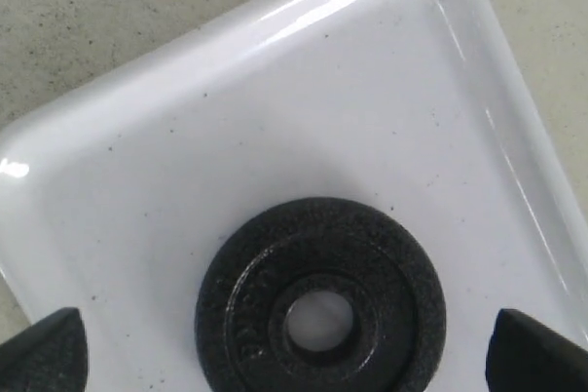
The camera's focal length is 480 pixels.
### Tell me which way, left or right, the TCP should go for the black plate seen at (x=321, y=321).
right

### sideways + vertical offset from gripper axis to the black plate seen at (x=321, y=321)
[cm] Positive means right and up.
(1, -3)

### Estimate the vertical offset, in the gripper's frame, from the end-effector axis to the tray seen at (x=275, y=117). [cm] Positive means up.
4

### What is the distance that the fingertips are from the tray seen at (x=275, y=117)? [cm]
9

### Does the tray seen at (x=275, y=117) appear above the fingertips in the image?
yes

